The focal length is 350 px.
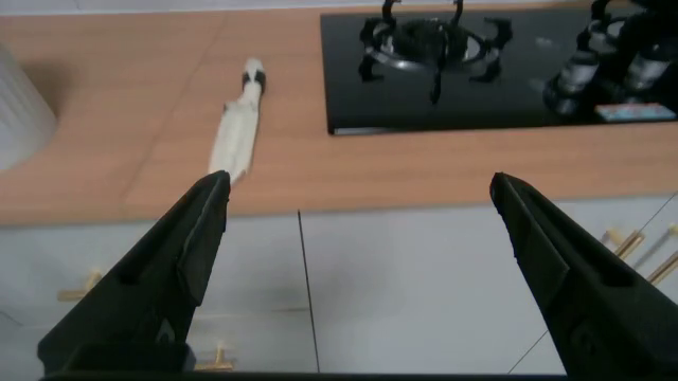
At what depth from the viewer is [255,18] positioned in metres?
0.536

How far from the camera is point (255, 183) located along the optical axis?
0.339 meters

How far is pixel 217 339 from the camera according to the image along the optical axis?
0.643m

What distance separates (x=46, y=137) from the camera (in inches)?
14.76

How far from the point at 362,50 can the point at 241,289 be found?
0.376 m

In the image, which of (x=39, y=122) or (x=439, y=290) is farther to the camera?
(x=439, y=290)

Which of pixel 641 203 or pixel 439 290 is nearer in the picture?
pixel 641 203

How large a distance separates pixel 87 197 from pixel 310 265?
0.850ft

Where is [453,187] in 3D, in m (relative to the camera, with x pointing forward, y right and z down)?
(0.339, 0.116, -0.001)

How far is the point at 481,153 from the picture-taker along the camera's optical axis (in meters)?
0.362

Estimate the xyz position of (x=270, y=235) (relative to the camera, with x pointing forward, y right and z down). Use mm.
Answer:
(401, -75, 53)

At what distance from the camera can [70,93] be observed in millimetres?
430

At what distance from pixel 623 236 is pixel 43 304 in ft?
2.555

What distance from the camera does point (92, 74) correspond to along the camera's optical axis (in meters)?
0.455

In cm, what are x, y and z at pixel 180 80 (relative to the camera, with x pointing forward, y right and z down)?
(43.8, -19.6, -13.7)

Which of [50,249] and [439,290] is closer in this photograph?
[50,249]

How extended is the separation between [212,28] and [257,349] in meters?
0.593

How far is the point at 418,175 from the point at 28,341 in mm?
700

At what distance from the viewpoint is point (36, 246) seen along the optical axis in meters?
0.374

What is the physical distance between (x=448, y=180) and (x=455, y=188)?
0.011 metres

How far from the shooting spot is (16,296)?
45.9 centimetres
